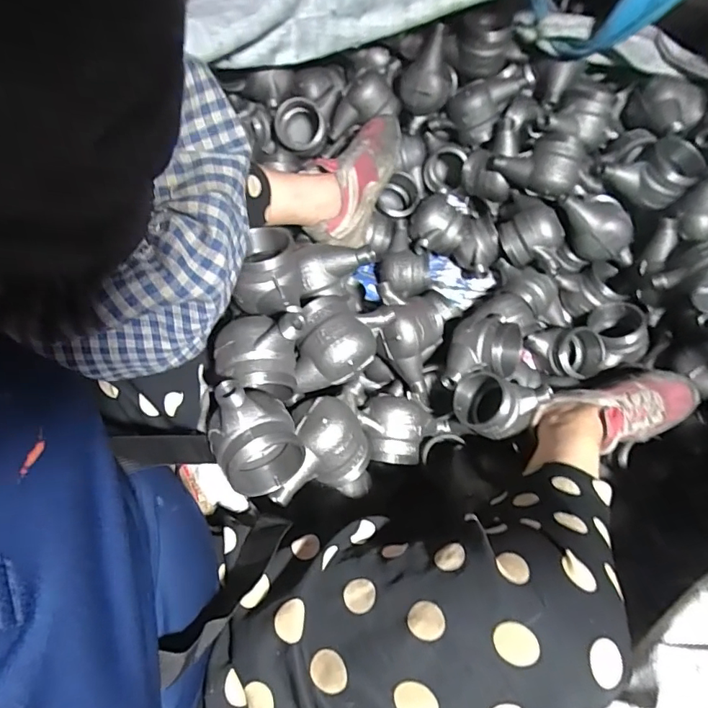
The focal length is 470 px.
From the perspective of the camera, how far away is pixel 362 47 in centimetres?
75.9

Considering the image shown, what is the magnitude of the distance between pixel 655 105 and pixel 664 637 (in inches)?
28.59

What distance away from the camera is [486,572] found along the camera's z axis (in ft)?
1.11

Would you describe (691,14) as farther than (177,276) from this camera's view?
Yes

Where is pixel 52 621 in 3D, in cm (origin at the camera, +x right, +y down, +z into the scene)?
(-12.3, 10.8, 18.5)

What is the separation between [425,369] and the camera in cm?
69.8

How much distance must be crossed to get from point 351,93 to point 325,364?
1.693 feet

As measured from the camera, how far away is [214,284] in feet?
0.46

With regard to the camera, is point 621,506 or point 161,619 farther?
point 621,506

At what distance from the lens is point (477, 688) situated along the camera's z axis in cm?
30.3

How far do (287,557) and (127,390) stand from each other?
0.667ft

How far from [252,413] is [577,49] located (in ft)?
2.34

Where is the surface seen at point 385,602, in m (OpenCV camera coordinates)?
(0.022, 0.180, 0.343)

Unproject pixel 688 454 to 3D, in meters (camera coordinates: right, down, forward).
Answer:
(0.458, 0.139, 0.676)

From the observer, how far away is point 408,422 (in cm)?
59.2

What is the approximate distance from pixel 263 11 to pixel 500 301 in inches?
21.22

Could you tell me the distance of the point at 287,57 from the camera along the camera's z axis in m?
0.73

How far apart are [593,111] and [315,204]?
444 mm

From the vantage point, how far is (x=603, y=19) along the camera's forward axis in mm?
663

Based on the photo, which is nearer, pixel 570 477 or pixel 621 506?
pixel 570 477

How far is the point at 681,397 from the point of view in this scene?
25.10 inches

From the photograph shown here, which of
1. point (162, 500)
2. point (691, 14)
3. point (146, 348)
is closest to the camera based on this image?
point (146, 348)

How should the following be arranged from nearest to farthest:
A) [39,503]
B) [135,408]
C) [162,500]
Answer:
[39,503] → [162,500] → [135,408]
